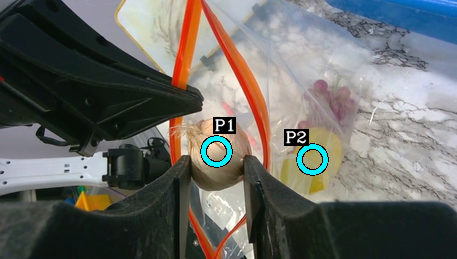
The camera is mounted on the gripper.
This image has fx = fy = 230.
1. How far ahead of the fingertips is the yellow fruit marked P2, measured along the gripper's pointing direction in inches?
That'd be 2.8 inches.
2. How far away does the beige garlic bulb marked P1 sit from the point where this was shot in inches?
Somewhere near 5.4 inches.
